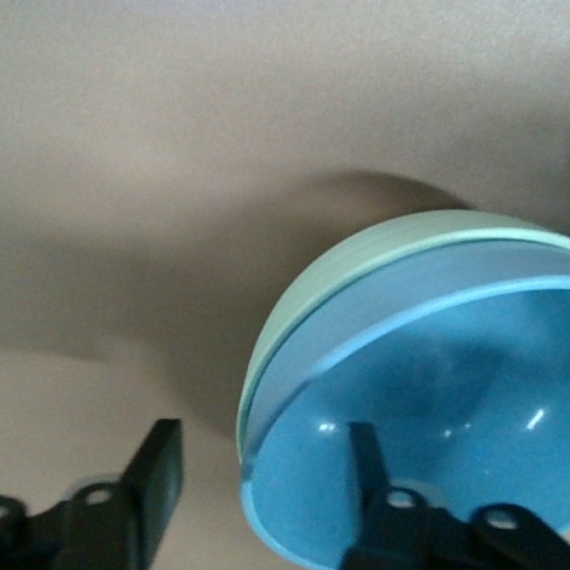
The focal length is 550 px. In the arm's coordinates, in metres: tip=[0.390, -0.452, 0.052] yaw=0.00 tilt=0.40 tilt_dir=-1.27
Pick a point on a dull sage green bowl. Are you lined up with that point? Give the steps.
Dull sage green bowl: at (408, 241)
Where the gripper would land: (263, 469)
Gap right in the picture ≈ 0.042 m
Gap up in the picture ≈ 0.067 m
Picture right, in the arm's axes = (cos(yaw), sin(yaw)) = (cos(0.00), sin(0.00)) = (1.000, 0.000)
Picture up, in the arm's axes = (-sin(yaw), cos(yaw)) = (0.000, 1.000)
Move = gap right × picture right + gap up × picture up = 0.042 × (1.000, 0.000) + 0.067 × (0.000, 1.000) = (0.042, 0.067) m
Target = tip + move = (0.390, -0.452) + (0.042, 0.067) = (0.432, -0.385) m
Distance to move = √(0.042² + 0.067²) = 0.079 m
Lined up (within 0.02 m)? 0.079 ≥ 0.02, so no
